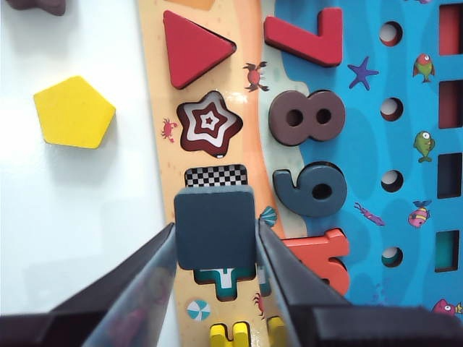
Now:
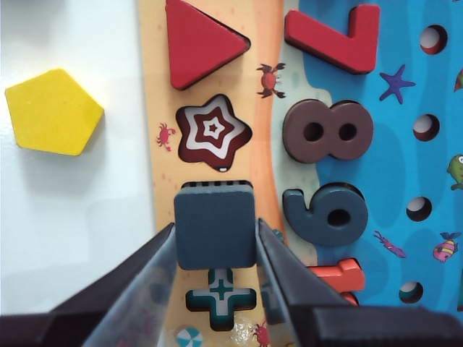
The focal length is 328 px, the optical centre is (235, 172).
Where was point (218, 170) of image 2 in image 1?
[216, 157]
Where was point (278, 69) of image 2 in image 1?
[261, 66]
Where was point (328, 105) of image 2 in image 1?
[306, 95]
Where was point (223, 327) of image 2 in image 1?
[228, 298]
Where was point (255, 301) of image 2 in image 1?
[255, 273]
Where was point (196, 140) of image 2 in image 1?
[195, 132]
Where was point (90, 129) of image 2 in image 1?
[105, 126]
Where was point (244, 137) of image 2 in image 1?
[236, 127]
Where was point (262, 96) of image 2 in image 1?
[249, 90]
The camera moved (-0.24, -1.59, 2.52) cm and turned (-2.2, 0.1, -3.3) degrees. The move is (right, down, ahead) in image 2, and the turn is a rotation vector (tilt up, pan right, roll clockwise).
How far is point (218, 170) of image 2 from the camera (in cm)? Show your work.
Same point in image 1: (216, 157)
Lens distortion: small
Corrected for the turn = (216, 157) rotated by (2.2, -0.1, 3.3) degrees = (217, 143)
Disparity in y = 143 - 170 = -27 px
Pixels from centre = 143 - 172 = -29 px
Depth = (focal length * move down - pixels from centre * move ahead) / disparity = (328 * (-1.59) - (-29) * 2.52) / (-27) = (-521.52 - (-73.08)) / (-27) = -448.44 / (-27) = 16.6 cm
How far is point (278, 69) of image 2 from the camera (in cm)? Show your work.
Same point in image 1: (261, 66)
Lens distortion: small
Corrected for the turn = (261, 66) rotated by (2.2, -0.1, 3.3) degrees = (267, 54)
Disparity in y = 54 - 69 = -15 px
Pixels from centre = 54 - 172 = -118 px
Depth = (focal length * move down - pixels from centre * move ahead) / disparity = (328 * (-1.59) - (-118) * 2.52) / (-15) = (-521.52 - (-297.36)) / (-15) = -224.16 / (-15) = 14.9 cm
